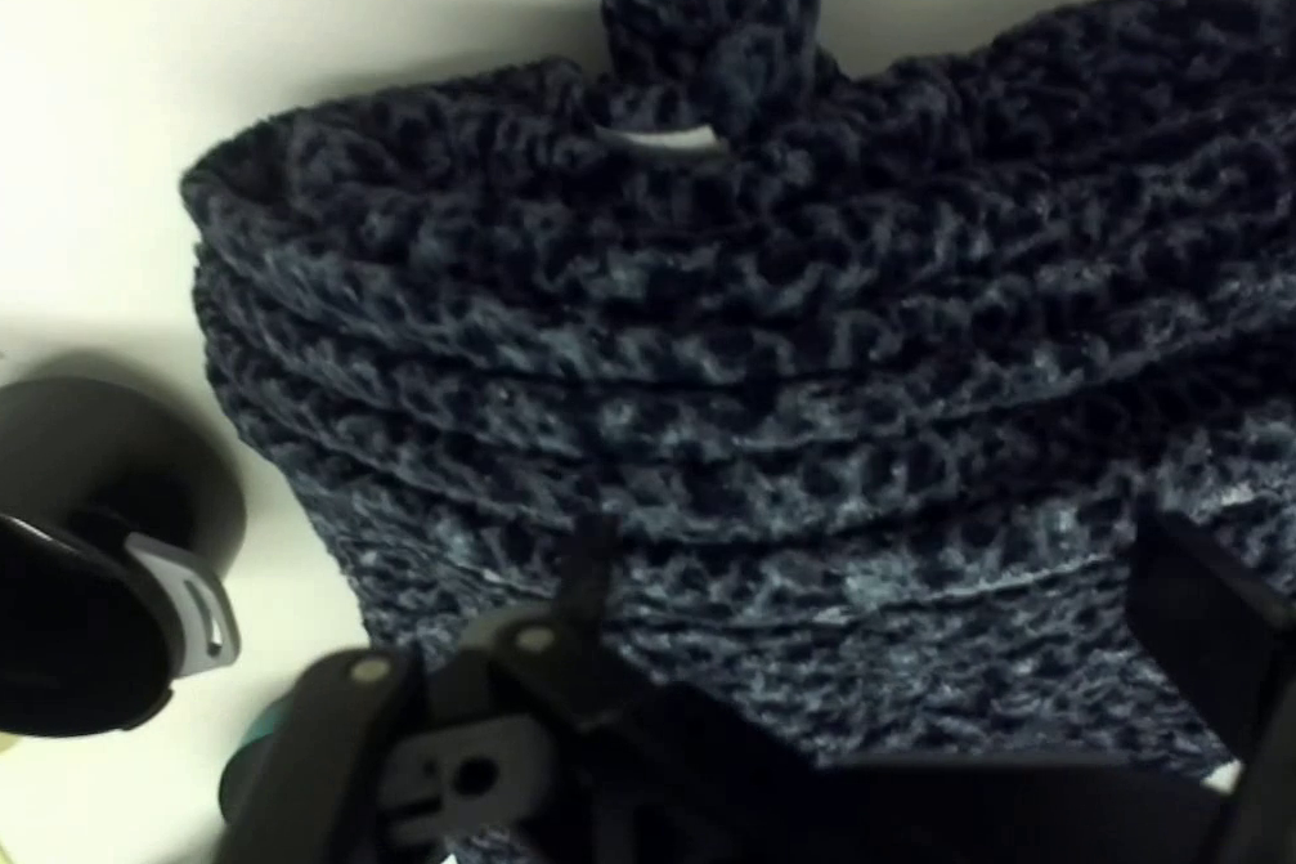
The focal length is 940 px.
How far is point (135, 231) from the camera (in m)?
0.334
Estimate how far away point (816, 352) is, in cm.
19.5
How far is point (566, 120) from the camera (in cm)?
23.9
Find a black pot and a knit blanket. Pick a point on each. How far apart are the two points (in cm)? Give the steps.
Black pot: at (52, 535), depth ≈ 29.6 cm
Knit blanket: at (1053, 277), depth ≈ 21.7 cm
Offset in the image plane ≈ 29.1 cm
Depth offset = 29.6 - 21.7 = 7.9 cm
Straight-line distance = sqrt(offset in the image plane^2 + depth offset^2) = sqrt(29.1^2 + 7.9^2) = 30.2 cm
